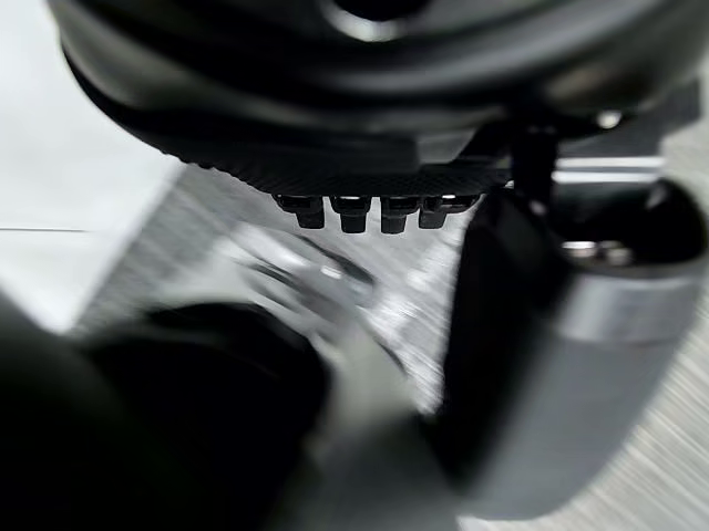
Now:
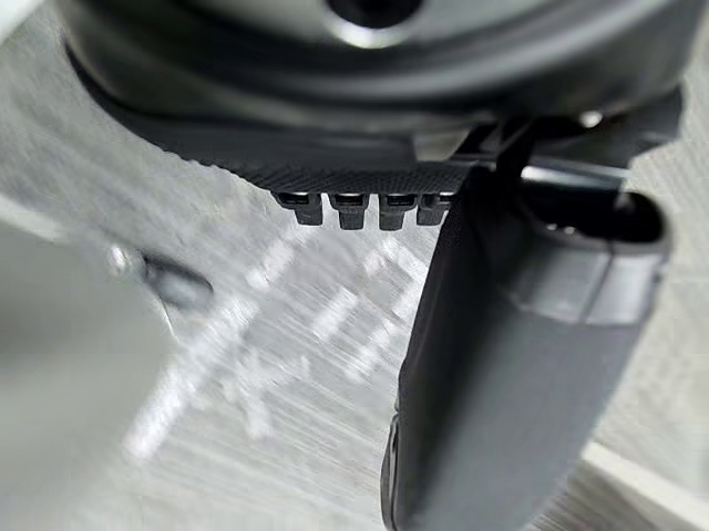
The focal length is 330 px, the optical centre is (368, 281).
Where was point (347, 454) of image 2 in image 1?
hidden
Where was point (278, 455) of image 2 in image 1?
hidden
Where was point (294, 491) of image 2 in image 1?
hidden
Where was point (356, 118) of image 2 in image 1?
on the gripper
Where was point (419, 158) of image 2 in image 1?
on the gripper
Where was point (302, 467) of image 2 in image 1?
hidden
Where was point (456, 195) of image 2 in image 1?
on the gripper
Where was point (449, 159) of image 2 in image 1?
on the gripper
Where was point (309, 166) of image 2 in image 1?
on the gripper
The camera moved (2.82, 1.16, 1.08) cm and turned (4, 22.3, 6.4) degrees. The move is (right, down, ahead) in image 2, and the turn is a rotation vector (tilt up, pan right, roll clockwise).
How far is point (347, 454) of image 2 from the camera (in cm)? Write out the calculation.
In image 1: hidden, so can't triangulate
Depth by eye ≈ 69.8 cm
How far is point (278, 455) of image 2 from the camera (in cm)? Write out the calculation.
In image 1: hidden, so can't triangulate
Depth by eye ≈ 64.1 cm
